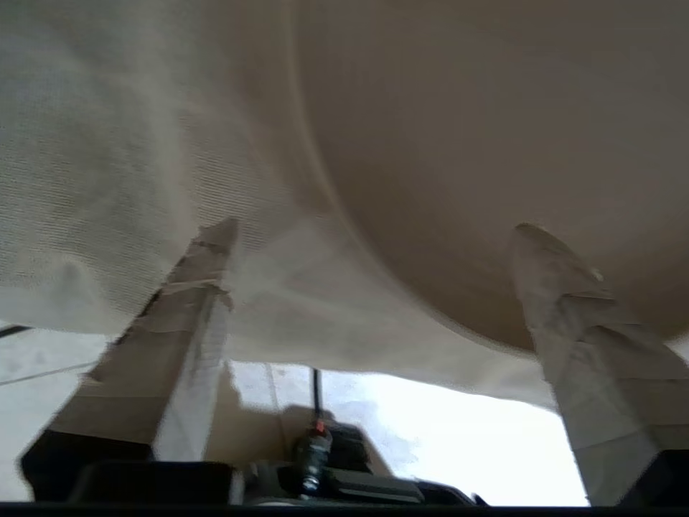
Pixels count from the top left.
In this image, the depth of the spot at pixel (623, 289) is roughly 155 millimetres.
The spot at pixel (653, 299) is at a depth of 153 millimetres.
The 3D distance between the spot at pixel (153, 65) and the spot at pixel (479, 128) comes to 101 millimetres.
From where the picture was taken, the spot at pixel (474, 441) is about 684 millimetres away.
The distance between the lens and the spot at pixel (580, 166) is 158 millimetres.
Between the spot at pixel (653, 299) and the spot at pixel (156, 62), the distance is 171 millimetres.
